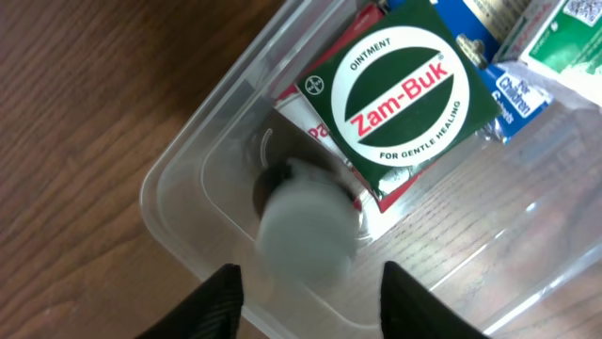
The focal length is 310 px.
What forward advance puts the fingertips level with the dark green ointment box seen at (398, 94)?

It's 0.05 m.

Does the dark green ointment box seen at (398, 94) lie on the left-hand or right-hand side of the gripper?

right

